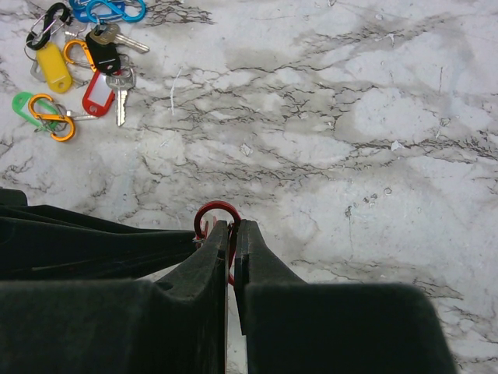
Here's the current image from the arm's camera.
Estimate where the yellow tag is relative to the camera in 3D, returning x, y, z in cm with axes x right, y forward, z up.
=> (-18.4, 27.6, 12.0)
